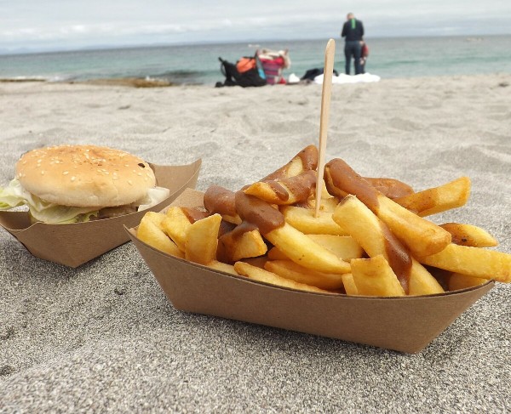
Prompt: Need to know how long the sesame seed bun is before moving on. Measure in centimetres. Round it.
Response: I'd put the sesame seed bun at 9 centimetres.

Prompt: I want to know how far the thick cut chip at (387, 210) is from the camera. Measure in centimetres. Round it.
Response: The depth is 31 centimetres.

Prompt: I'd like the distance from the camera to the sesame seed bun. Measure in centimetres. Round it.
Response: The camera is 42 centimetres from the sesame seed bun.

